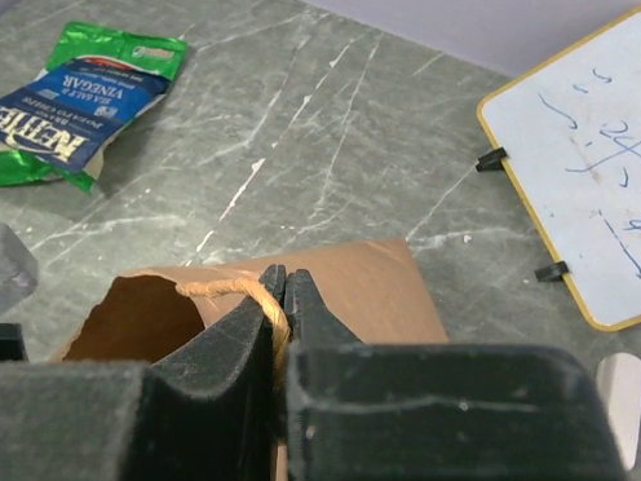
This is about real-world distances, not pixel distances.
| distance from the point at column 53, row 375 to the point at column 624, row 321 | 55.5 centimetres |
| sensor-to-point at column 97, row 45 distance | 70.1 centimetres |
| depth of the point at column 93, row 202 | 60.2 centimetres |
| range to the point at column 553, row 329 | 53.1 centimetres |
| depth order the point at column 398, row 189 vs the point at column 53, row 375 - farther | The point at column 398, row 189 |
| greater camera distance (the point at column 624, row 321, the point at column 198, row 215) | The point at column 198, row 215 |
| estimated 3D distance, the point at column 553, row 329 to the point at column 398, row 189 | 22.4 centimetres |
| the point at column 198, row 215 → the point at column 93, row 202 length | 13.1 centimetres |
